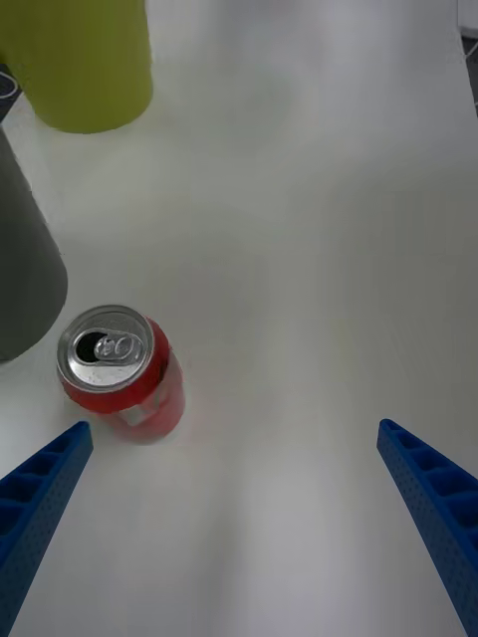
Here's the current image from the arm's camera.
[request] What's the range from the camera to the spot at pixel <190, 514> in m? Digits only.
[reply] 0.29
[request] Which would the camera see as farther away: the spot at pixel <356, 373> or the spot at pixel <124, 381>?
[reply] spot at pixel <356, 373>
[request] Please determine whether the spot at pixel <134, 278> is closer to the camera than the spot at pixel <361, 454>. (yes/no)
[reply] no
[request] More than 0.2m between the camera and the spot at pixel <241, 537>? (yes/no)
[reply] yes
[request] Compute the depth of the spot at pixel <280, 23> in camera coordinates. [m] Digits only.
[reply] 0.61
